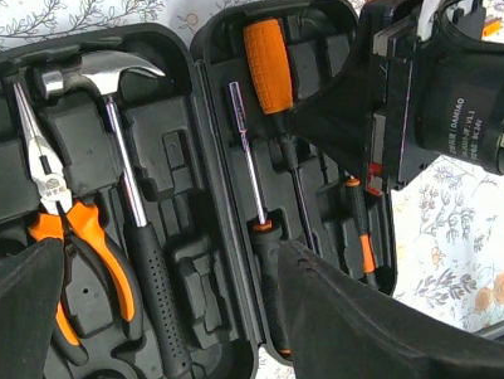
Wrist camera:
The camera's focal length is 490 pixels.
Operator: Would a right-to-left scan of this photo reach the hammer @ 97,73 before the screwdriver @ 265,234?
Robot: No.
Operator: After the wrist spins the camera half a turn around its viewing axis, where would the screwdriver @ 265,234 be relative to the pliers @ 60,209: left or right?
Robot: Left.
Operator: Which side of the photo, bottom or top, should a crop start from so that the hammer @ 97,73 disappears before the screwdriver @ 265,234?
Robot: Top.
Operator: Tearing strips off a print of this image starting at its top, which of the pliers @ 60,209 or the hammer @ 97,73 is torn away first?
Robot: The hammer.
Operator: Would the pliers @ 60,209 survive a crop that discards the left half of the image?
Robot: No.
